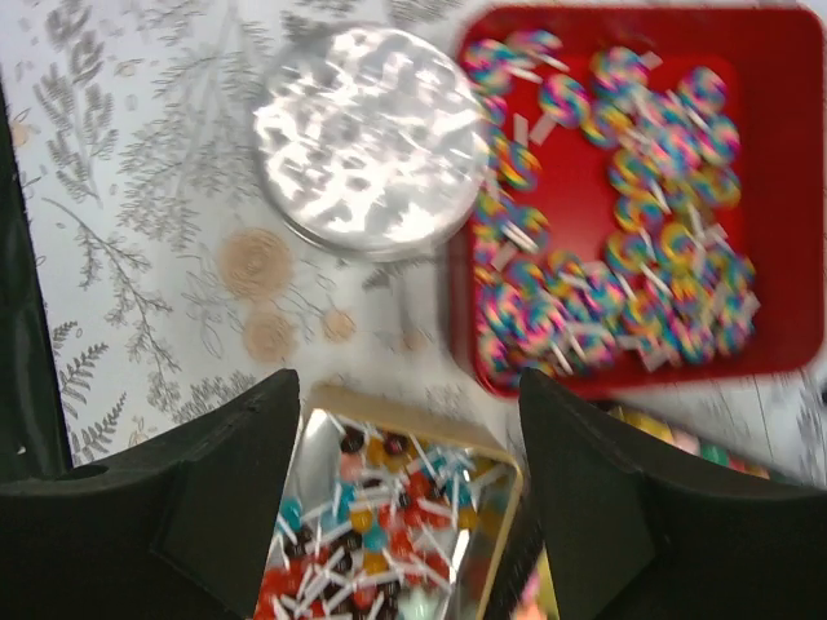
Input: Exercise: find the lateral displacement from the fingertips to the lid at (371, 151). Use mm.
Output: Around 14 mm left.
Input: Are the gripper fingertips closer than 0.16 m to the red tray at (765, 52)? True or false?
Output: False.
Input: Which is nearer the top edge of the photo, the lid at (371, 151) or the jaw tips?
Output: The lid at (371, 151) is nearer the top of the photo than the jaw tips.
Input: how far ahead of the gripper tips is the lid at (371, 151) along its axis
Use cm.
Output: The lid at (371, 151) is 7.9 cm ahead.
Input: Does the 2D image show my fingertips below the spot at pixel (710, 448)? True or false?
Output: False.
